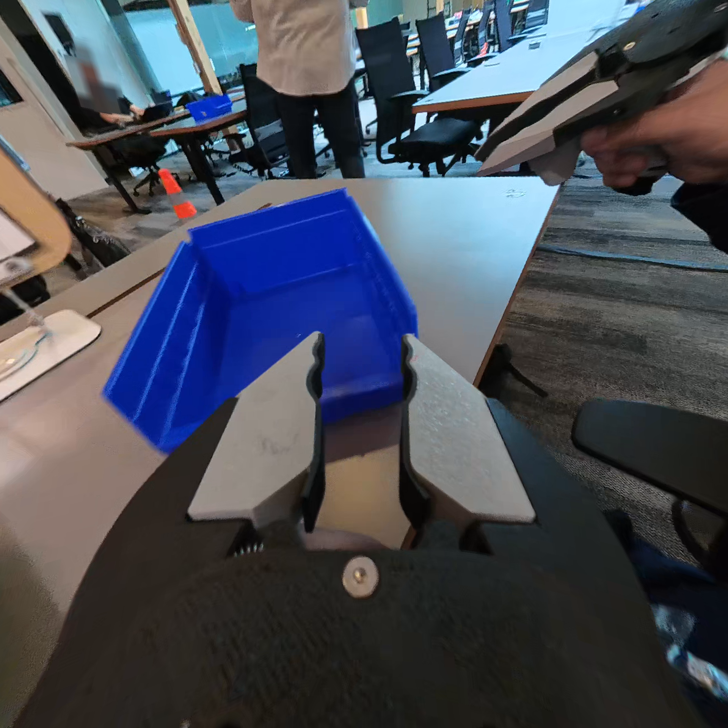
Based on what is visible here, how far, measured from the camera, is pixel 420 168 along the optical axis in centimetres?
201.8

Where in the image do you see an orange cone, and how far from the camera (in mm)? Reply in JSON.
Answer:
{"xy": [175, 193], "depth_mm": 1680}

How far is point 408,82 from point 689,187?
2.355 m

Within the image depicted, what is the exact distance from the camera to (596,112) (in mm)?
212

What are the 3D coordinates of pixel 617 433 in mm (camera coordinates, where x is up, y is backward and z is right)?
(-67, -294, 244)

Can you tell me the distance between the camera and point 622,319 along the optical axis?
4.199 ft

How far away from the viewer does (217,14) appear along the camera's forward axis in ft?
15.408

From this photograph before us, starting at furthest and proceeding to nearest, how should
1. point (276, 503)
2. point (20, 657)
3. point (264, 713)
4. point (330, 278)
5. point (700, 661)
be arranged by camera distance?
point (330, 278) > point (20, 657) > point (700, 661) > point (276, 503) > point (264, 713)

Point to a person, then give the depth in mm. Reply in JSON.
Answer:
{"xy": [307, 79], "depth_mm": 1475}

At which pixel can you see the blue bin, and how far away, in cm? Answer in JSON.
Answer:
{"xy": [252, 275], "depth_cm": 43.9}

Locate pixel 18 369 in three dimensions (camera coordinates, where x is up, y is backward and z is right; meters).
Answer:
(-0.007, -0.416, -0.470)

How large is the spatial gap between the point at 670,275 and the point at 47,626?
2104 mm

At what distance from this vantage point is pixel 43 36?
13.688 feet

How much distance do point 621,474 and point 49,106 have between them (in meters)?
7.559

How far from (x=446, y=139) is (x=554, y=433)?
5.715 feet

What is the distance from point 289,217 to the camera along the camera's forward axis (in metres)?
0.400

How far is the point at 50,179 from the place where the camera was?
472.6 cm

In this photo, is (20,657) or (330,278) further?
(330,278)

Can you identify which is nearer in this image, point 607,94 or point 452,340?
point 607,94

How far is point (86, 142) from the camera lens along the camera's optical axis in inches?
125.15
